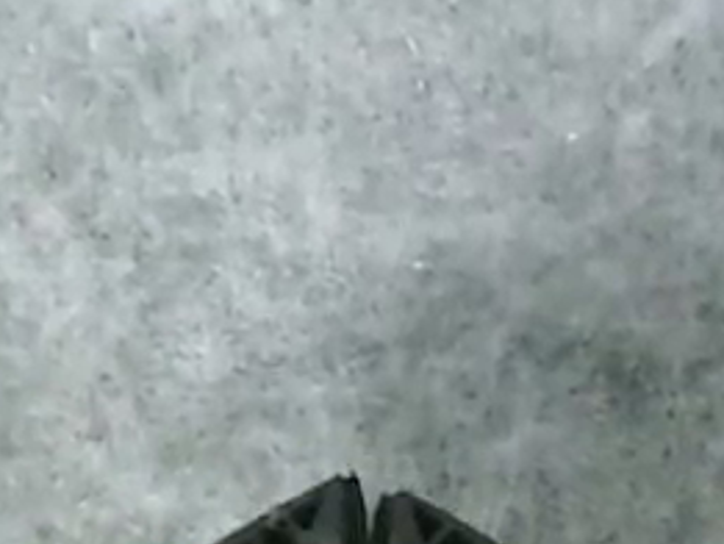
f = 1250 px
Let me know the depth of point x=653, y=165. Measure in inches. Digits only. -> 5.3
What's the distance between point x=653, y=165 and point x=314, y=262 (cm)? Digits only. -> 3.9
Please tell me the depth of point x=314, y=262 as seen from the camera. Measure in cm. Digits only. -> 14.0
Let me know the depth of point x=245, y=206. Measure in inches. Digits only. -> 5.6
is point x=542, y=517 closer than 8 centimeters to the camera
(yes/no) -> No
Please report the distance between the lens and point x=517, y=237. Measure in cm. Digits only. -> 13.7
